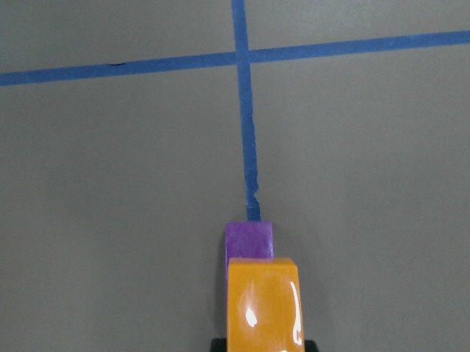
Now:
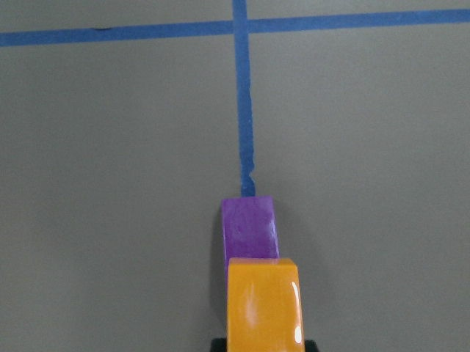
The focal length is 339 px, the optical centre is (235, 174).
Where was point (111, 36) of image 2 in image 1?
[125, 70]
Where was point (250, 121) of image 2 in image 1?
[253, 145]
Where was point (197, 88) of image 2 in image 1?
[204, 116]
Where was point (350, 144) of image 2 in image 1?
[347, 164]
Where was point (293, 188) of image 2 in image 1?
[295, 207]
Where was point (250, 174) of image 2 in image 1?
[255, 195]
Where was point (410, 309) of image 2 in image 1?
[406, 317]
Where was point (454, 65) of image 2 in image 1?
[446, 86]
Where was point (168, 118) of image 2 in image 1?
[178, 145]
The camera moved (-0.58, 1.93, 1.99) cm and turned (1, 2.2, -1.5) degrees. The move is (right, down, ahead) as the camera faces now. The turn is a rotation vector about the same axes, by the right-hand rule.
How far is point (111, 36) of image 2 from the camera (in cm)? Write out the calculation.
Match in image 1: (125, 70)
Lens distortion: small
Corrected for the turn = (125, 70) rotated by (-1, -2.2, 1.5) degrees = (114, 72)
Shift in y = 72 - 36 = 36 px
Pixels from centre = 72 - 174 = -102 px
Depth = (focal length * move down - pixels from centre * move ahead) / shift = (339 * 1.93 - (-102) * 1.99) / 36 = (654.27 - (-202.98)) / 36 = 857.25 / 36 = 23.8 cm
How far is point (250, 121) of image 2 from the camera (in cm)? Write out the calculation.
Match in image 1: (253, 145)
Lens distortion: small
Corrected for the turn = (253, 145) rotated by (-1, -2.2, 1.5) degrees = (241, 151)
Shift in y = 151 - 121 = 30 px
Pixels from centre = 151 - 174 = -23 px
Depth = (focal length * move down - pixels from centre * move ahead) / shift = (339 * 1.93 - (-23) * 1.99) / 30 = (654.27 - (-45.77)) / 30 = 700.04 / 30 = 23.3 cm
